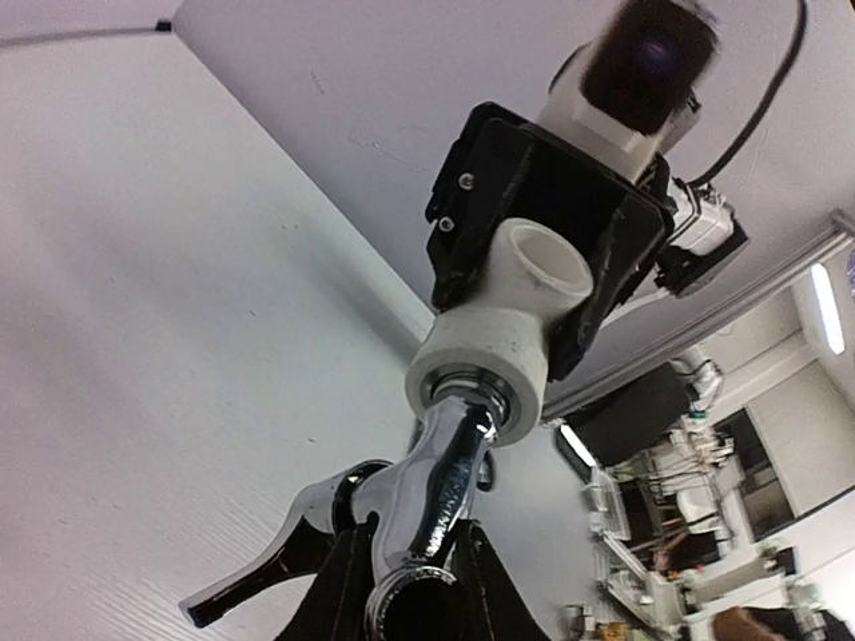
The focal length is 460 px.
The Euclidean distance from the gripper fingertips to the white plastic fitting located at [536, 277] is 73 mm.
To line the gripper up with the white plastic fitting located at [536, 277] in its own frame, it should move 31 mm right and 45 mm up.
